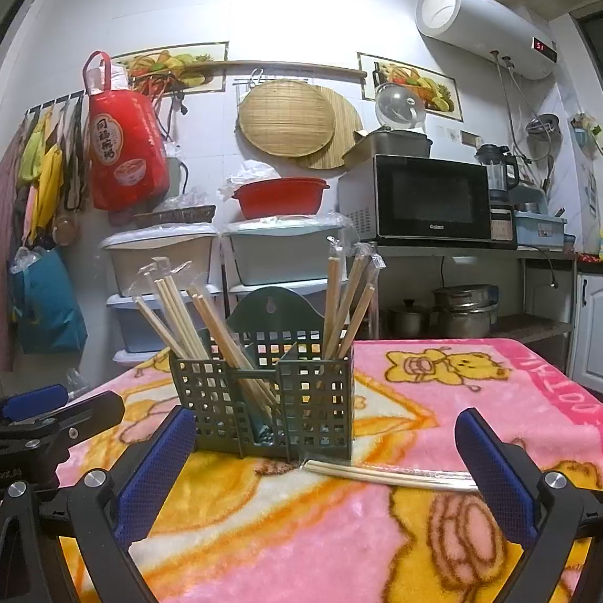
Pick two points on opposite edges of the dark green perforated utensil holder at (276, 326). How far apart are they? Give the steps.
Physical size ≈ 17.3 cm
Opposite edges: (260, 289), (263, 456)
Size in the image = sqrt((263 - 260)^2 + (456 - 289)^2) = 167 px
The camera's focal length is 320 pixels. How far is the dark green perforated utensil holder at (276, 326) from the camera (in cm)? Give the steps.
Depth = focal length * physical size / size in the image = 320 * 17.3 / 167 = 33.1 cm
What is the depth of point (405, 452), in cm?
28.5
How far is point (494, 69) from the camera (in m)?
1.32
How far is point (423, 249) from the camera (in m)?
0.92
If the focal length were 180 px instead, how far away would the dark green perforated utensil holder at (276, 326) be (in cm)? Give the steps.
Depth = focal length * physical size / size in the image = 180 * 17.3 / 167 = 18.6 cm
